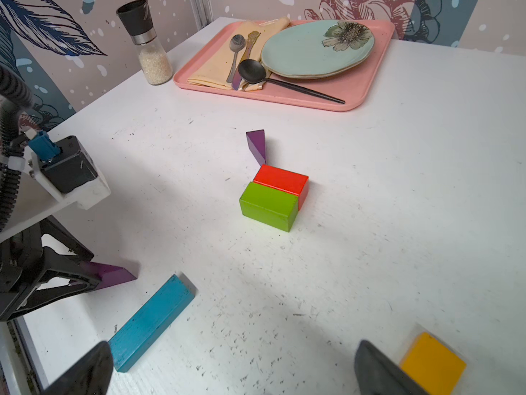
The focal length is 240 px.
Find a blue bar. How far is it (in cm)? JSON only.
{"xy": [133, 339], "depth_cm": 23.1}
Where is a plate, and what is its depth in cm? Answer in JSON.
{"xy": [313, 50], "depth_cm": 46.6}
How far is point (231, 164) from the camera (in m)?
0.356
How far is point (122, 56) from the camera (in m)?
0.639
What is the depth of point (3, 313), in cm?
19.1
